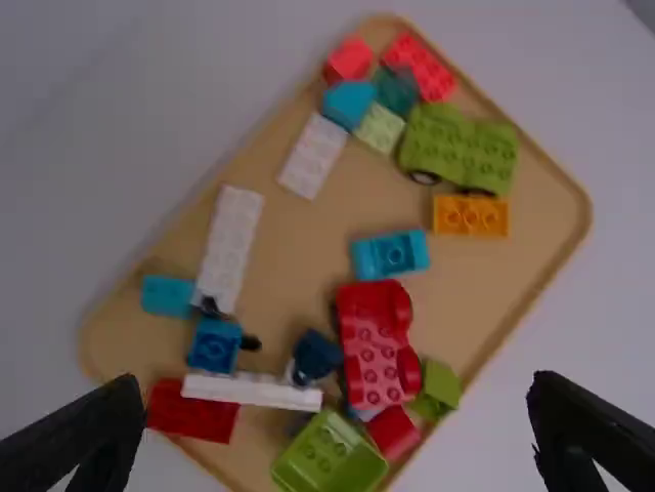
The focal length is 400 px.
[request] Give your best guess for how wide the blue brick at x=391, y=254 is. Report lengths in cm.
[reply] Roughly 3.5 cm
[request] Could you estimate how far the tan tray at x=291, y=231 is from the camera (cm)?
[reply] Roughly 32.6 cm
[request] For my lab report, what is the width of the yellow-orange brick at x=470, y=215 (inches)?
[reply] Roughly 1.2 in
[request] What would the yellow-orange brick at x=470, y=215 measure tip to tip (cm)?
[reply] Roughly 6.4 cm
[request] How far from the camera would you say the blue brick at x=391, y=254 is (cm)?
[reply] Roughly 31.7 cm
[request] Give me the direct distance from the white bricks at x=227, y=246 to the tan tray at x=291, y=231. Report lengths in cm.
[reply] Roughly 5.2 cm
